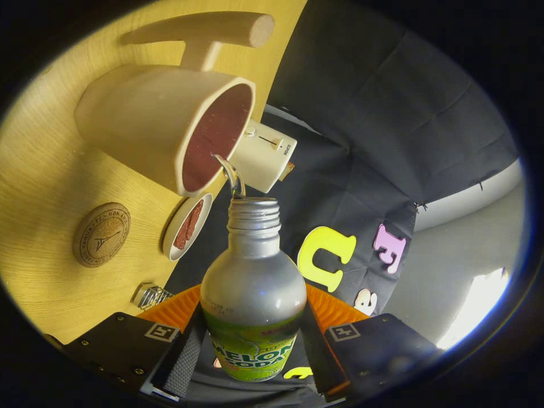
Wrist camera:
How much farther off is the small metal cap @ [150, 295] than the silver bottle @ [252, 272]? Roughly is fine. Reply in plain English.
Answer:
by 197 mm
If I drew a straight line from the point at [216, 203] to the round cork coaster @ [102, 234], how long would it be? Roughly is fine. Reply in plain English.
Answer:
Approximately 588 mm.
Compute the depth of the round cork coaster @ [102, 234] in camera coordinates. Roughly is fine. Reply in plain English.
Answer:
Approximately 134 mm.
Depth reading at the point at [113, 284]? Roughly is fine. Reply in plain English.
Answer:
The point at [113, 284] sits about 183 mm away.
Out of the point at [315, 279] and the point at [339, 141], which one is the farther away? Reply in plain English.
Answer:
The point at [339, 141], I'd say.
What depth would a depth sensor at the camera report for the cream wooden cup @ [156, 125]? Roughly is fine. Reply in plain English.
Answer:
Depth: 59 mm.
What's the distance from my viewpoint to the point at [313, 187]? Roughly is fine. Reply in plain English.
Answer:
The depth is 898 mm.
